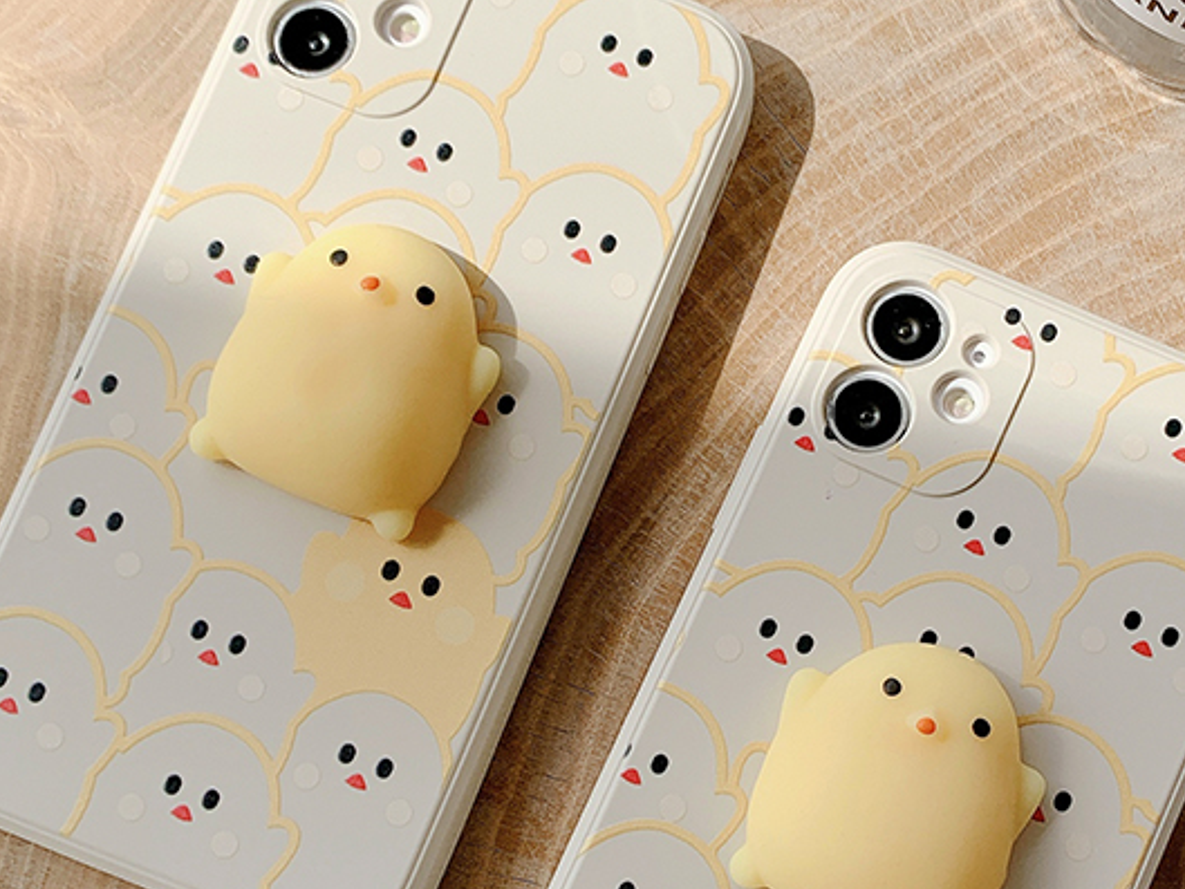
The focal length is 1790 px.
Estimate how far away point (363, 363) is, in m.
0.24
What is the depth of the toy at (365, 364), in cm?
25.4
